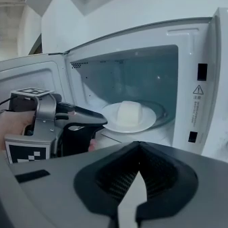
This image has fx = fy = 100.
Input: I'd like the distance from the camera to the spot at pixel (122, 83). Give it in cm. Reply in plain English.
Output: Measured from the camera, the spot at pixel (122, 83) is 46 centimetres away.
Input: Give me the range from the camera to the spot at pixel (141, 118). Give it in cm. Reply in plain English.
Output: The distance from the camera to the spot at pixel (141, 118) is 25 centimetres.
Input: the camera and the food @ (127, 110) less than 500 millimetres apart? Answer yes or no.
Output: yes
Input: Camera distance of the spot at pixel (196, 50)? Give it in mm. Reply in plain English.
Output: In camera coordinates, the spot at pixel (196, 50) has a depth of 75 millimetres.
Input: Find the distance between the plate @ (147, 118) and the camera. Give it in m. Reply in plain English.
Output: From where the picture was taken, the plate @ (147, 118) is about 0.25 metres away.
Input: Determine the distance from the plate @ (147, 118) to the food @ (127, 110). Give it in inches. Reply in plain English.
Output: A string stretched from the plate @ (147, 118) to the food @ (127, 110) would measure 2 inches.
